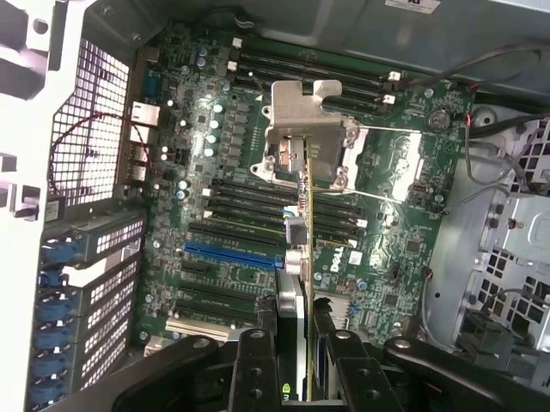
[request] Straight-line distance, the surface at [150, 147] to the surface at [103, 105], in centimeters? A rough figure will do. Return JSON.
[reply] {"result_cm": 7}
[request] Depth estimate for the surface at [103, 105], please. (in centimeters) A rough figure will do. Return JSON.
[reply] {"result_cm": 25}
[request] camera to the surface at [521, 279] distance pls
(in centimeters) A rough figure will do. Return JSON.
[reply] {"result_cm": 30}
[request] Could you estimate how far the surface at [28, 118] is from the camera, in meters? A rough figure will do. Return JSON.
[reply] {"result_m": 0.18}
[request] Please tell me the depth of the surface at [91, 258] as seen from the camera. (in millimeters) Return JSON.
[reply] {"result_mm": 238}
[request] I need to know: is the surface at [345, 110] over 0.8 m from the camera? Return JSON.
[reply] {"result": false}
